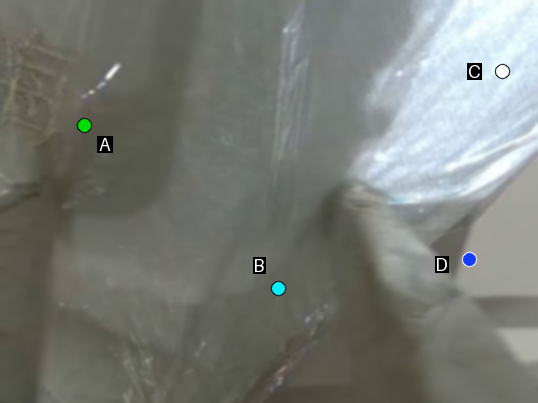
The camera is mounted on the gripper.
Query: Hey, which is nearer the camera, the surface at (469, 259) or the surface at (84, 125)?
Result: surface at (84, 125)
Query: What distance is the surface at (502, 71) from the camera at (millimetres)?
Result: 130
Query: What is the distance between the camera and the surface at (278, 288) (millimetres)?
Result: 146
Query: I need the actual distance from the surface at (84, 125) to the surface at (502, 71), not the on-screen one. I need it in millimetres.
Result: 71
